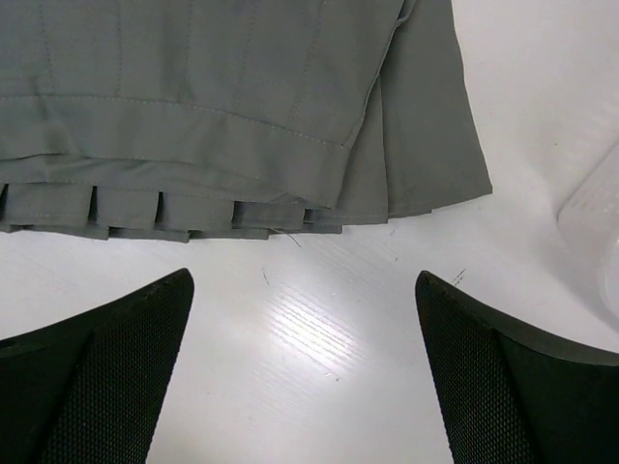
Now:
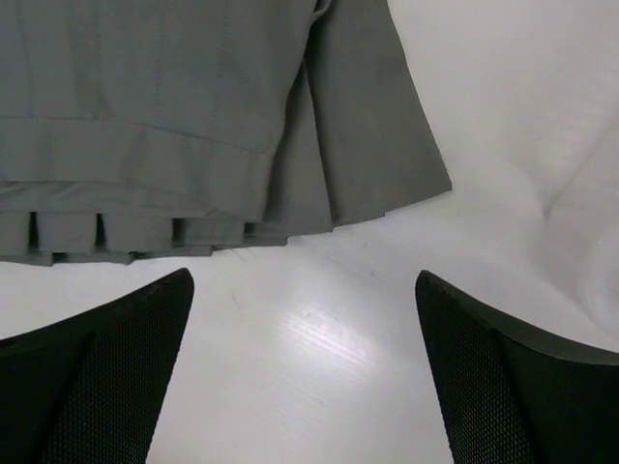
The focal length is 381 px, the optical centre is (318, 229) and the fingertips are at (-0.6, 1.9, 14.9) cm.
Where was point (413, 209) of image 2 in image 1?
[456, 208]
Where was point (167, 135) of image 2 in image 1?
[246, 122]
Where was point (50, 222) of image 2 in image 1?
[111, 197]
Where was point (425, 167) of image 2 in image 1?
[470, 170]
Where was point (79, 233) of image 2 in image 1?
[140, 209]
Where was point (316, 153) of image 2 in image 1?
[380, 149]
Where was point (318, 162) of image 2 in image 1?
[381, 158]
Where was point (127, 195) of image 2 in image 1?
[197, 176]
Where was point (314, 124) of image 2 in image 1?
[381, 122]
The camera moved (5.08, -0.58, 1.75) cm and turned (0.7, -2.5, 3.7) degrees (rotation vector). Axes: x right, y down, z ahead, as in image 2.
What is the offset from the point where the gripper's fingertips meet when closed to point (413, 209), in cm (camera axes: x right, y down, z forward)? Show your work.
Same point in image 1: (456, 208)
Lens distortion: small
Without the rotation = (456, 208) rotated by (-0.7, 2.5, -3.7) degrees = (473, 203)
Disparity in x = 473 − 413 = 60 px
Pixels from centre = 473 − 318 = 155 px
Depth = (focal length × move right − pixels from centre × move ahead) / disparity = (381 × 5.08 − 155 × 1.75) / 60 = (1935.48 − 271.25) / 60 = 1664.23 / 60 = 27.7 cm
Right of the camera = (x − centre x) × depth / focal length = (413 − 318) × 27.7 / 381 = 6.9 cm
Down from the camera = (y − centre y) × depth / focal length = (209 − 229) × 27.7 / 381 = -1.5 cm
From the fingertips = (right, down, depth) − fingertips = (6.9, -1.5, 27.7) − (-0.6, 1.9, 14.9) = (7.5, -3.4, 12.8) cm
Is that point where the fingertips would close? no
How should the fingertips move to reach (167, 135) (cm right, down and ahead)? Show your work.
Same point in image 1: (246, 122)
Lens distortion: small
Without the rotation = (246, 122) rotated by (-0.7, 2.5, -3.7) degrees = (257, 132)
Disparity in x = 257 − 167 = 90 px
Pixels from centre = 257 − 318 = -61 px
Depth = (focal length × move right − pixels from centre × move ahead) / disparity = (381 × 5.08 − (-61) × 1.75) / 90 = (1935.48 − (-106.75)) / 90 = 2042.23 / 90 = 22.7 cm
Right of the camera = (x − centre x) × depth / focal length = (167 − 318) × 22.7 / 381 = -9.0 cm
Down from the camera = (y − centre y) × depth / focal length = (135 − 229) × 22.7 / 381 = -5.6 cm
From the fingertips = (right, down, depth) − fingertips = (-9.0, -5.6, 22.7) − (-0.6, 1.9, 14.9) = (-8.4, -7.5, 7.8) cm
Is that point where the fingertips would close? no
